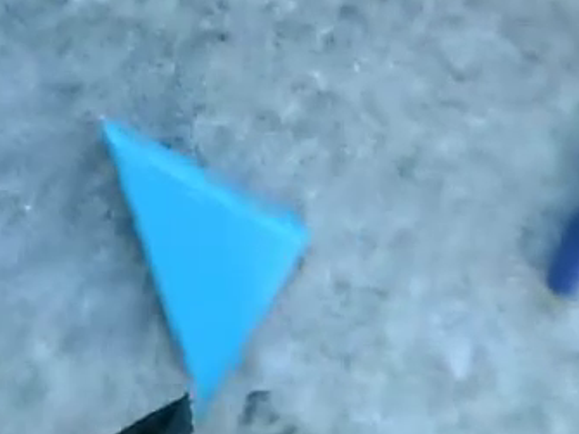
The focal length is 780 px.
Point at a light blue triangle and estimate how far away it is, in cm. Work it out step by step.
Pixel: (206, 253)
Edge pixels: (149, 264), (293, 216)
Span in the image = √((293 − 149)² + (264 − 216)²) = 152 px
True span ≈ 2.4 cm
Depth = focal length × true span / span in the image = 780 × 2.4 / 152 = 12.3 cm
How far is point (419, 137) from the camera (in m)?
0.119
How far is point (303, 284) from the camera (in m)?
0.128
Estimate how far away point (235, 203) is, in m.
0.118
